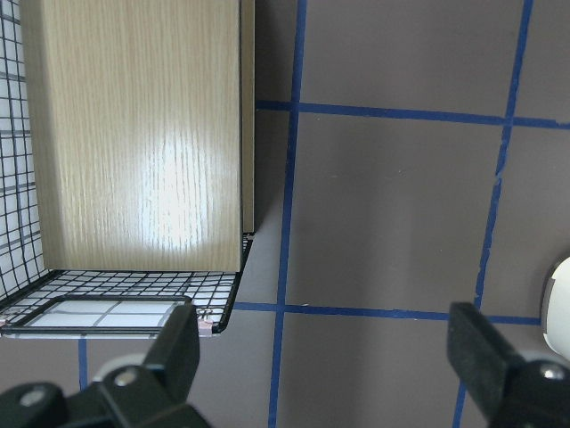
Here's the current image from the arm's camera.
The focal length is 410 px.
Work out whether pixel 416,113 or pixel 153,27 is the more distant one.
pixel 416,113
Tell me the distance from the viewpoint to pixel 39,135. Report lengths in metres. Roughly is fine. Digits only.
0.39
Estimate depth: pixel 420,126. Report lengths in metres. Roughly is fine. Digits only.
0.47
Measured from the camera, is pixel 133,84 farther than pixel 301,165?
no
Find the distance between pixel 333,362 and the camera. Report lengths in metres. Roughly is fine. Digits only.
0.51
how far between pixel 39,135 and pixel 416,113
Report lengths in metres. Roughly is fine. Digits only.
0.39
